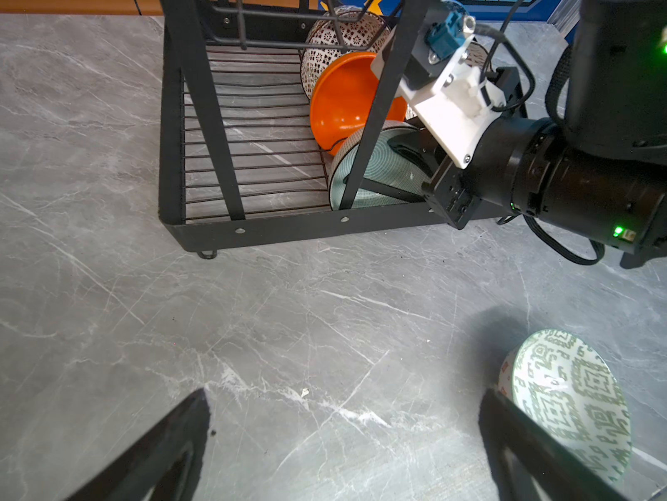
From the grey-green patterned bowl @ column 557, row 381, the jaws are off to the left as seen in the photo.
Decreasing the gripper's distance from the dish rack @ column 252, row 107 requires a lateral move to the left.
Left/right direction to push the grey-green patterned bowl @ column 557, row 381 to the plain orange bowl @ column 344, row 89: left.
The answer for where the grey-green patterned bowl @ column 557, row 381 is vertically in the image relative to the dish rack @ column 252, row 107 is down.
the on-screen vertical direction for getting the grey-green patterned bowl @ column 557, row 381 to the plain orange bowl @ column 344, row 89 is up
